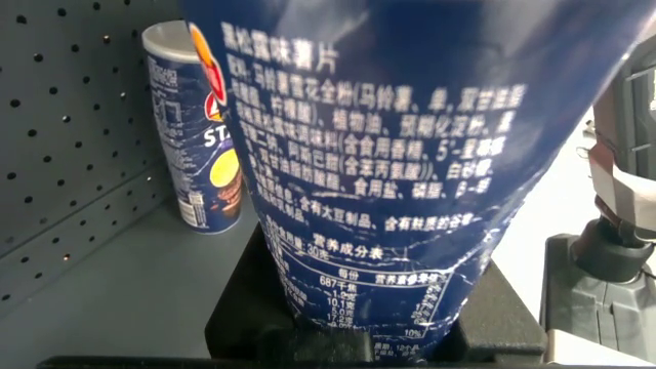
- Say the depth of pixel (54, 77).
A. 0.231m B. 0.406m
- A.
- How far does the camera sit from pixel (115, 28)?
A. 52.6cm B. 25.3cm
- B.
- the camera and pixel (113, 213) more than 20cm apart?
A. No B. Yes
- B.
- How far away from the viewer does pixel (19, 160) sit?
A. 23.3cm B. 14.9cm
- A.
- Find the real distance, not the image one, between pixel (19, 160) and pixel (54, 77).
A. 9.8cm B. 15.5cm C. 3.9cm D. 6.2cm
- D.
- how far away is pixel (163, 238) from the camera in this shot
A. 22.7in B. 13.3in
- B.
